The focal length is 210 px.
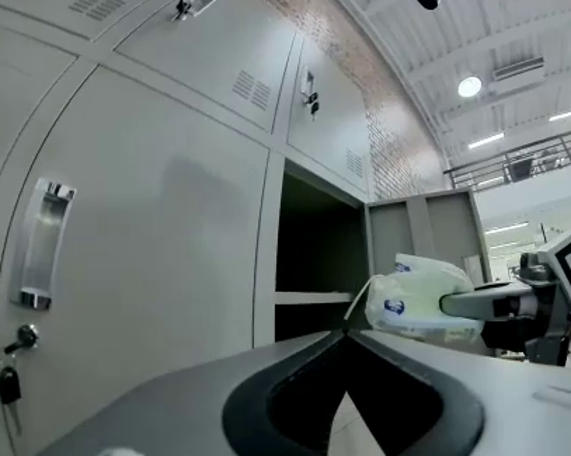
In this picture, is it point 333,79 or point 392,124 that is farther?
point 392,124

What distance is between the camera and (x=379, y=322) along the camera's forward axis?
21.7 centimetres

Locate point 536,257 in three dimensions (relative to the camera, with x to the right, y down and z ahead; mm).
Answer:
(288, 35, 136)

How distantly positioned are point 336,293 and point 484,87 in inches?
240.43

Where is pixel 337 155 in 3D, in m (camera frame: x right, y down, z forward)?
(0.112, -0.167, 0.457)

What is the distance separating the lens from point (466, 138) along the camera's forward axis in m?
4.172

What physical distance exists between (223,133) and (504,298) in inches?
15.53

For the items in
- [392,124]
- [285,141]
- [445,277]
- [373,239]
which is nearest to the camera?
[445,277]

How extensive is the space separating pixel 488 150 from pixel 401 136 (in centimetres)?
419.2

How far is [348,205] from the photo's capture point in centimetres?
47.9

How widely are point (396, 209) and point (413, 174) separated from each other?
7.461ft

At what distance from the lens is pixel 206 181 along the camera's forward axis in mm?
258

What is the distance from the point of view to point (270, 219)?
0.303 m

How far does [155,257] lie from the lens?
0.205m

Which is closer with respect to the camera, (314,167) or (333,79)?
(314,167)

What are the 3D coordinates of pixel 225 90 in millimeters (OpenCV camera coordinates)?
(-101, -207, 301)

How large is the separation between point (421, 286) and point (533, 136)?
7.097 meters

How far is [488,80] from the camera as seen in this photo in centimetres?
277.7

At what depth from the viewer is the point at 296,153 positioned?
37.2 centimetres

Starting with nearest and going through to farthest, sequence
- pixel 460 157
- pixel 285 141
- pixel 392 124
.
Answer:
1. pixel 285 141
2. pixel 392 124
3. pixel 460 157

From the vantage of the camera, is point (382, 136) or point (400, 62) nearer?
point (382, 136)

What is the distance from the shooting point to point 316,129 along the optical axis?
0.428 metres

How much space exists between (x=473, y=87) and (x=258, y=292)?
207.85 inches
